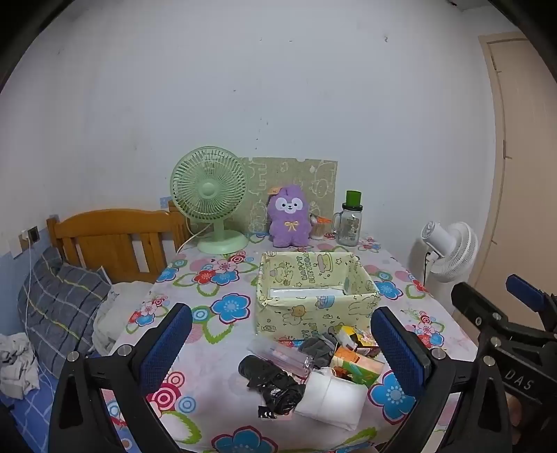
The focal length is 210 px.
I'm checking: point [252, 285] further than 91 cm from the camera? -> no
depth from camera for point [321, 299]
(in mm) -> roughly 298 mm
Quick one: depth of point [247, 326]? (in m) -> roughly 0.371 m
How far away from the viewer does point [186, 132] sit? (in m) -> roughly 0.647 m
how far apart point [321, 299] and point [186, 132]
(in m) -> roughly 0.716 m
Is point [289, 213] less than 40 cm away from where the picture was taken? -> no
